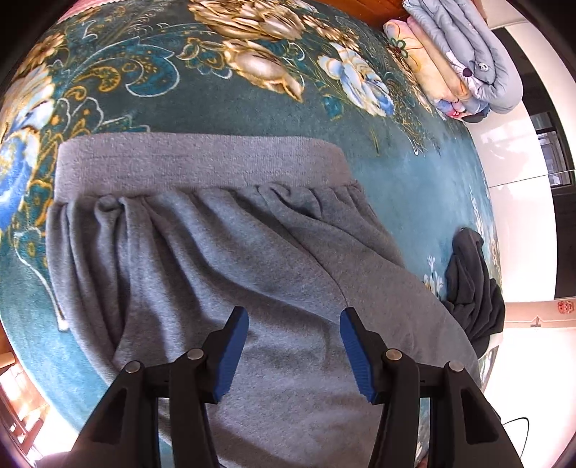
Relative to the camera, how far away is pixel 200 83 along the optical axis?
16.8cm

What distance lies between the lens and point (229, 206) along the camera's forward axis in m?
0.159

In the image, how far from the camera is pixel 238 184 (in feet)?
0.512

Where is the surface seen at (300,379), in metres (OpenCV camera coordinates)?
(0.008, 0.116, 0.180)

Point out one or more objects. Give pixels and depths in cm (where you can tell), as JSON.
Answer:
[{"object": "grey sweatpants", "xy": [216, 259]}, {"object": "dark garment", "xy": [475, 284], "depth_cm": 35.6}, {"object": "teal floral blanket", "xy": [201, 90], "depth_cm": 16.9}]

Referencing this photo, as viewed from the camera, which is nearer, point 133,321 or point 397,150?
point 133,321

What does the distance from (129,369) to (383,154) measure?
1.259ft

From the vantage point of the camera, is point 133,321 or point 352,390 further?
point 352,390

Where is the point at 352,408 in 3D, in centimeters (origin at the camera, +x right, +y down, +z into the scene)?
(7.4, 18.7, 21.1)

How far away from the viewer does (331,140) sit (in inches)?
9.89

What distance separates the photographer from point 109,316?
0.110m

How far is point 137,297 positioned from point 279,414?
0.163m

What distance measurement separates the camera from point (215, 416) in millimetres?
143

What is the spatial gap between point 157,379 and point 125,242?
10.1 cm

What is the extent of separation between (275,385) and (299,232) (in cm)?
13.4

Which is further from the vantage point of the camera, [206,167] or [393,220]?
[393,220]

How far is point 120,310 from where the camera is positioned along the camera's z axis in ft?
0.385

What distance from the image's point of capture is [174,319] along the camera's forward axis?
131mm
